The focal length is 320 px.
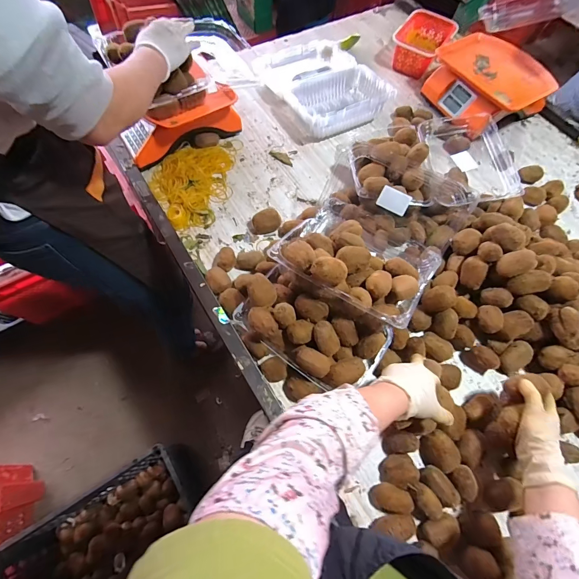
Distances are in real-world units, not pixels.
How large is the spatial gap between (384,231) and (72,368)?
128.8 cm

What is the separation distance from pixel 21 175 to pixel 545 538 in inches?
34.63

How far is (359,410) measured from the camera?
1.131 ft

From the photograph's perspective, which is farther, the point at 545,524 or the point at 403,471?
the point at 403,471

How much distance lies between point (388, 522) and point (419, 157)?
2.329ft

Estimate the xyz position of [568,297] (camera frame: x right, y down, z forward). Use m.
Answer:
(0.526, 0.014, 0.607)

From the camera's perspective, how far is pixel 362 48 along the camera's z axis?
3.589 ft

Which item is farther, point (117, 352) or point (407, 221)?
point (117, 352)

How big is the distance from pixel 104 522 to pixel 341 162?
1.341 m

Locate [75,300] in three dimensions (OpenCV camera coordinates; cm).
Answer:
(-79.8, 4.1, 120.1)

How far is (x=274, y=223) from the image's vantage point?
74.8cm

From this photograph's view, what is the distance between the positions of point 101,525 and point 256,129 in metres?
1.335

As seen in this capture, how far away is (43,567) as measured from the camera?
3.232 ft

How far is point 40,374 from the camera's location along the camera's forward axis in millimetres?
1282

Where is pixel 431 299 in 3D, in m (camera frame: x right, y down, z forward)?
(0.283, 0.019, 0.641)

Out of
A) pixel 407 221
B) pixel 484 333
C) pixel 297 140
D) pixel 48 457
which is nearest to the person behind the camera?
pixel 484 333

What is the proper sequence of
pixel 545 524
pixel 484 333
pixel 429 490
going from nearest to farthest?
pixel 545 524, pixel 429 490, pixel 484 333

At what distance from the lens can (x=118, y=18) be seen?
1.474 meters

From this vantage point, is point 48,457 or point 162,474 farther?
point 48,457

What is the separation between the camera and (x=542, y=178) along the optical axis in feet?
2.849

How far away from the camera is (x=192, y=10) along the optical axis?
63.47 inches

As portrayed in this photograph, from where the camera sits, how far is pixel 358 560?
0.765 feet

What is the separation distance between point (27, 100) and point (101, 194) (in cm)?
24.3
